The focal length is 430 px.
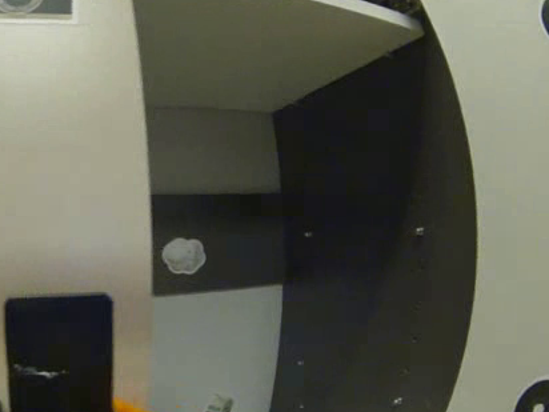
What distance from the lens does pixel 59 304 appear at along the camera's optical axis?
94 mm

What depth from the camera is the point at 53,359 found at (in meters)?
0.092

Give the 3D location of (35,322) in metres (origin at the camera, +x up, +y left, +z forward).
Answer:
(-0.034, 0.057, 0.090)

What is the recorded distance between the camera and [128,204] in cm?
13.1

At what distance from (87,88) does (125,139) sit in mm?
24

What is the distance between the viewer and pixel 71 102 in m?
0.125

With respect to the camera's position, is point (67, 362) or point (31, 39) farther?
point (31, 39)

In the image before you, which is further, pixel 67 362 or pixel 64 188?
pixel 64 188

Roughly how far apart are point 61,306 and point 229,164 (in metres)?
0.237

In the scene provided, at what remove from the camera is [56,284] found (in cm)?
11.7

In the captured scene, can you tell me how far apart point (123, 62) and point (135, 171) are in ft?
0.150

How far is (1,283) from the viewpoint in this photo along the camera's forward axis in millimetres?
107

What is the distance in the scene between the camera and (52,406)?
0.091 m

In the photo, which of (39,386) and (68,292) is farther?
(68,292)

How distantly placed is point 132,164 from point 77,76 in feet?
0.130

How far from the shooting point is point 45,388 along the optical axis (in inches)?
3.57

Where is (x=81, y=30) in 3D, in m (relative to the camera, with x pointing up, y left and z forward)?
(0.073, 0.062, 0.130)
